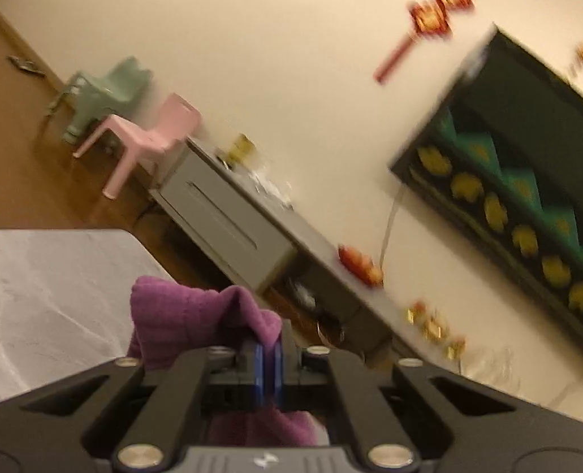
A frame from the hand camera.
The camera is separated from the point at (295, 59) by 1.96 metres.
The camera is separated from the point at (42, 147) by 1.74 metres.
The camera is separated from the point at (189, 230) by 1.70 metres.
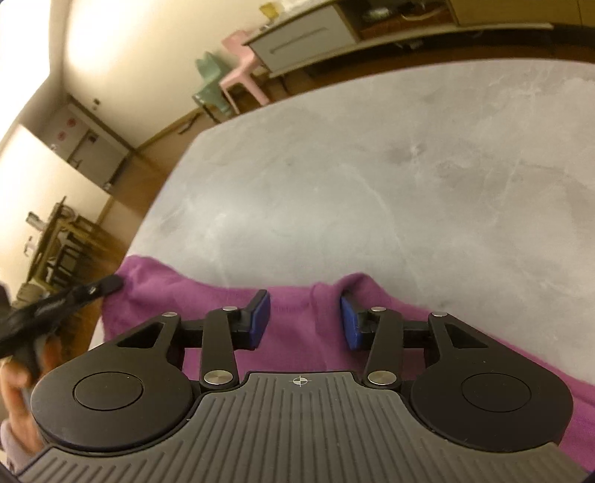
The camera is separated from the point at (267, 212) by 0.31 metres.
The camera is separated from the point at (515, 281) by 0.13 metres.
The camera is separated from the point at (301, 206) by 0.28 metres.
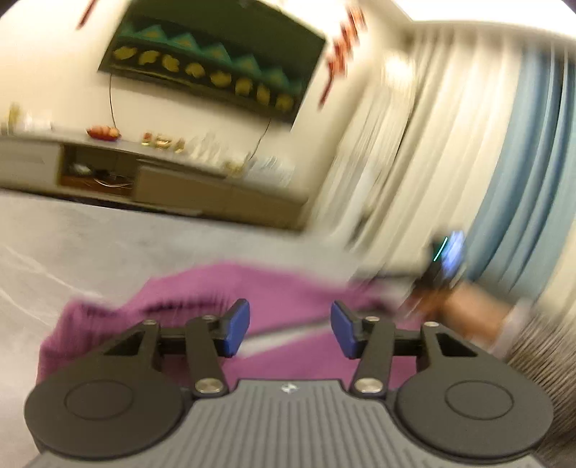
The camera is separated from the point at (394, 248) by 2.03 metres.
The camera is separated from the point at (129, 213) by 0.54 metres.
The camera is separated from the point at (486, 109) by 1.36 metres.
